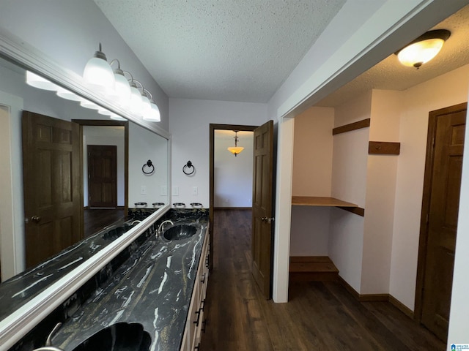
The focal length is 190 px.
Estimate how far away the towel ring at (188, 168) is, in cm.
257.9
